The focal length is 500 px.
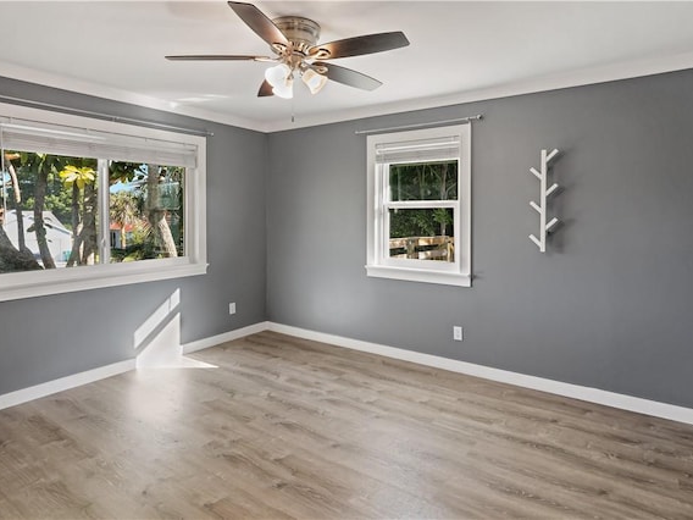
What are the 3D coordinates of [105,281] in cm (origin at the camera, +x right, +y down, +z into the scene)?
(-197, 17, 410)

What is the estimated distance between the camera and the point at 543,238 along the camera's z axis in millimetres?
3780

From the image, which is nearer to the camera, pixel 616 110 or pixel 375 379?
pixel 616 110

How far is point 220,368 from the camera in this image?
4.41 m

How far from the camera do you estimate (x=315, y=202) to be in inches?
207

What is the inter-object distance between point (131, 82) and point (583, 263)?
365cm

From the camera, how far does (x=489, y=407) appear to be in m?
3.57

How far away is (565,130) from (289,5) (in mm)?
2290

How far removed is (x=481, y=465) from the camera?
9.02 feet

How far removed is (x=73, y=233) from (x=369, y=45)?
289cm

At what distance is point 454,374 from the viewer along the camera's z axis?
169 inches

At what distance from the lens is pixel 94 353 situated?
13.3 feet

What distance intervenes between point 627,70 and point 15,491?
14.4 ft

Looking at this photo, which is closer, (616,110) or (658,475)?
(658,475)

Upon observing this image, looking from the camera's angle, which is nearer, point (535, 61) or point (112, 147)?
point (535, 61)

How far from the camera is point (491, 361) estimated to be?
164 inches

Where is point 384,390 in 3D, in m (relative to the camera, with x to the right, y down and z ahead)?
(0.30, 1.01, 3.92)

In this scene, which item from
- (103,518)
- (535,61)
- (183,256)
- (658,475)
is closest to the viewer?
(103,518)

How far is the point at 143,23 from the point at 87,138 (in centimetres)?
157

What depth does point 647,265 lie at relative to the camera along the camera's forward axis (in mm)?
3428

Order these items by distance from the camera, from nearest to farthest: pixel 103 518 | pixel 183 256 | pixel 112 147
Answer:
pixel 103 518 → pixel 112 147 → pixel 183 256

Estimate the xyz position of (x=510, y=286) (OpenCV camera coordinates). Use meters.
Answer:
(1.31, 0.21, 4.04)

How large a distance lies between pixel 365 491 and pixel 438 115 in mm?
3110
